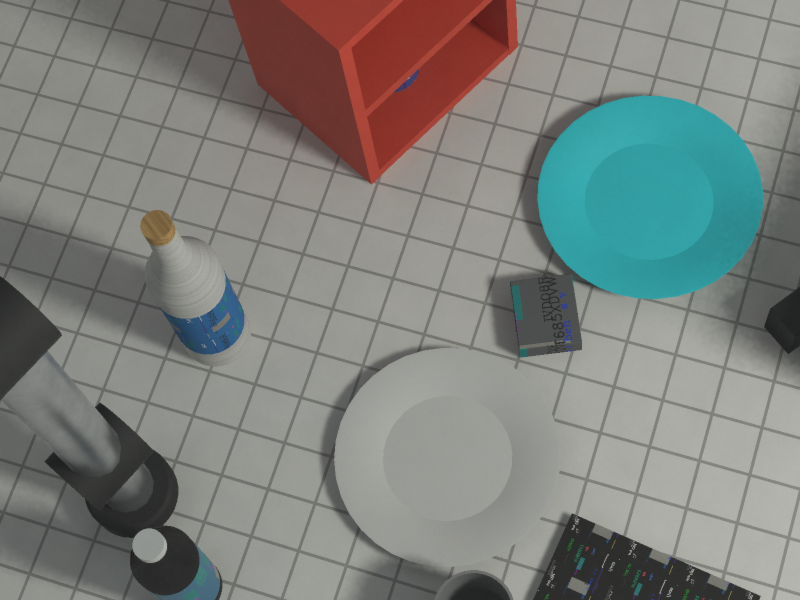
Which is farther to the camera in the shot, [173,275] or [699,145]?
[699,145]

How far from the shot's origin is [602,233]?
1.83 meters

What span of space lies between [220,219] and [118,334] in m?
0.17

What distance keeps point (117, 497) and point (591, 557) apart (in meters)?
0.49

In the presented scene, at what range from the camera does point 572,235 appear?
1.82 metres

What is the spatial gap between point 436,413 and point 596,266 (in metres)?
0.24

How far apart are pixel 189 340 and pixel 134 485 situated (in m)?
0.17

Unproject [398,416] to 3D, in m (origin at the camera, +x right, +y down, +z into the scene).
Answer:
(-0.002, 0.125, 1.775)

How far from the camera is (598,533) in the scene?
1705mm

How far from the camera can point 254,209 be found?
188.4cm

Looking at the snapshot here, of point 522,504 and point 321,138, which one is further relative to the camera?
point 321,138

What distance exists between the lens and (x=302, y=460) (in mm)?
1771

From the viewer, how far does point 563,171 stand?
1.85 metres

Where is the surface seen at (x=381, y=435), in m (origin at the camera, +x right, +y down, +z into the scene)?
(-0.020, 0.145, 1.767)

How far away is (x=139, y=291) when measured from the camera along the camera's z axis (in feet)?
6.10

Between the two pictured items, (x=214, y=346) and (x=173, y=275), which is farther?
(x=214, y=346)

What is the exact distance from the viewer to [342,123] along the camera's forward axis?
5.851ft
